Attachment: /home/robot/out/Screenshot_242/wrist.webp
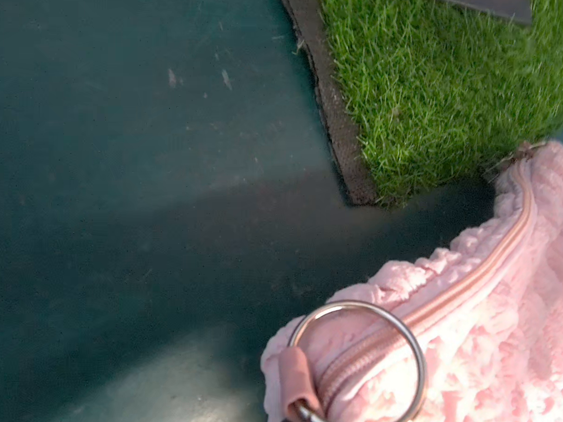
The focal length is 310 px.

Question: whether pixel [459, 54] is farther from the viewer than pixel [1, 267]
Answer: Yes.

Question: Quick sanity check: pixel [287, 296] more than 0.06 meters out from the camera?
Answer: Yes.

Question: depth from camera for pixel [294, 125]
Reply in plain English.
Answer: Pixel [294, 125] appears at a camera distance of 0.161 meters.

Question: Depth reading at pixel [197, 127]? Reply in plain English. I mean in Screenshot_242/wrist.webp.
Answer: The z-distance from the camera to pixel [197, 127] is 0.143 meters.

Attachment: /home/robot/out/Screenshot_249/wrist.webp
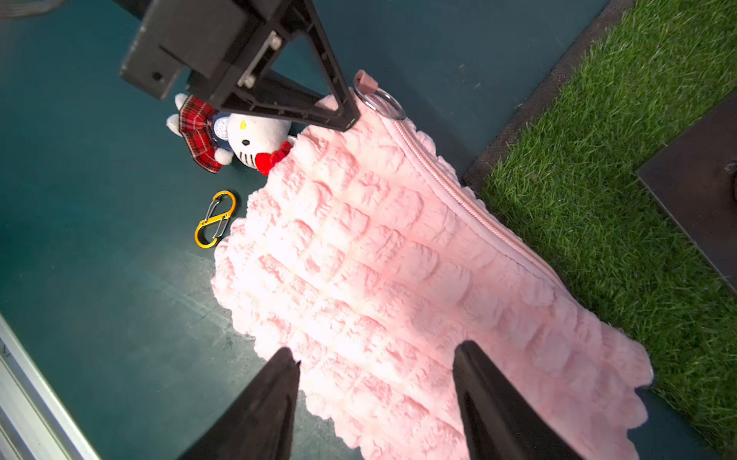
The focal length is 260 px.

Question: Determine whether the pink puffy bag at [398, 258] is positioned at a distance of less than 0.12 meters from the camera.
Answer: No.

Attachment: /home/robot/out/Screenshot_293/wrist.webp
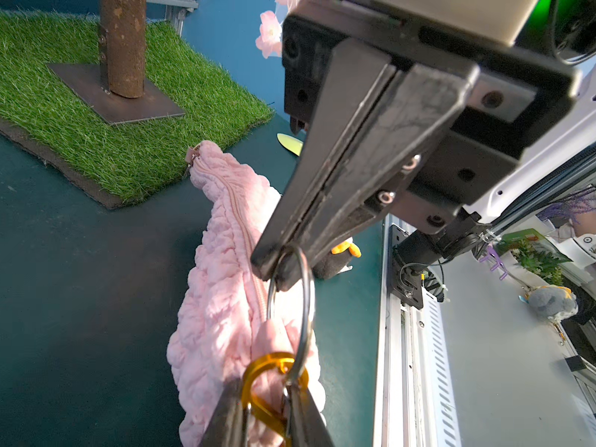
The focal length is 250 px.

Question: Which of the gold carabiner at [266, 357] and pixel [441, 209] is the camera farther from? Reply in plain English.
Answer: Between the gold carabiner at [266, 357] and pixel [441, 209], the more distant from the lens is pixel [441, 209].

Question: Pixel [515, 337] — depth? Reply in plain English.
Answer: From where the picture was taken, pixel [515, 337] is about 0.556 meters away.

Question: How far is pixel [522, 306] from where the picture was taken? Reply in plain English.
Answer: The distance between the lens and pixel [522, 306] is 0.674 meters.

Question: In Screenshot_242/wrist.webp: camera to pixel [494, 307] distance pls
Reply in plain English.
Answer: Pixel [494, 307] is at a depth of 0.131 meters.

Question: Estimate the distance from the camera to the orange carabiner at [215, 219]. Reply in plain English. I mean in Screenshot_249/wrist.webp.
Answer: The distance from the camera to the orange carabiner at [215, 219] is 0.235 meters.

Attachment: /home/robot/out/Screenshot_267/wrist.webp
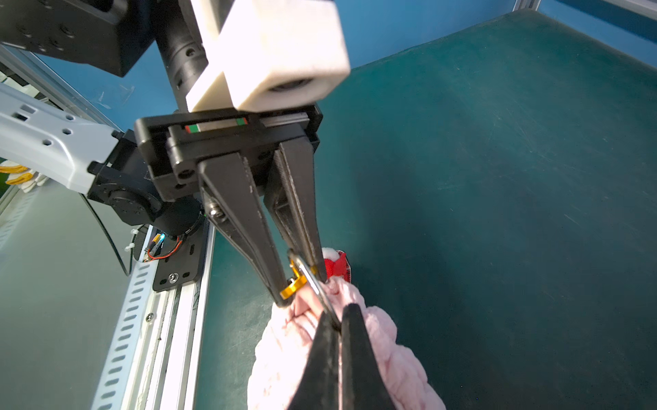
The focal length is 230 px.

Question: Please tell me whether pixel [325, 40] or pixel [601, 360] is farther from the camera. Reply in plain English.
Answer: As for pixel [325, 40] and pixel [601, 360], the farther away is pixel [601, 360].

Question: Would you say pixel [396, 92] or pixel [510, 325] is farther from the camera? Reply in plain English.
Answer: Of pixel [396, 92] and pixel [510, 325], the more remote from the camera is pixel [396, 92].

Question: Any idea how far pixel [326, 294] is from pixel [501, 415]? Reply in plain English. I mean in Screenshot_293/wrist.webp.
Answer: Pixel [326, 294] and pixel [501, 415] sit about 0.319 meters from each other.

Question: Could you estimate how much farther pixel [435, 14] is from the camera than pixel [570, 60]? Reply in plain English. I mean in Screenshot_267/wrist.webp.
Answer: The distance from the camera to pixel [435, 14] minus the distance to pixel [570, 60] comes out to 0.101 meters.

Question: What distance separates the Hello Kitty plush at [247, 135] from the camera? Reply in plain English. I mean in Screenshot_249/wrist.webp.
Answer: The distance between the camera and the Hello Kitty plush at [247, 135] comes out to 0.204 meters.

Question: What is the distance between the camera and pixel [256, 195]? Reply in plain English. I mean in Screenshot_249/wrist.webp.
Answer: The depth of pixel [256, 195] is 0.177 meters.

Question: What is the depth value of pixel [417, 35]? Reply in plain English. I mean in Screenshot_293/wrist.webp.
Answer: The depth of pixel [417, 35] is 0.097 meters.

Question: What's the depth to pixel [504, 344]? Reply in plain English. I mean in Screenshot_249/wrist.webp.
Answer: Pixel [504, 344] has a depth from the camera of 0.152 meters.

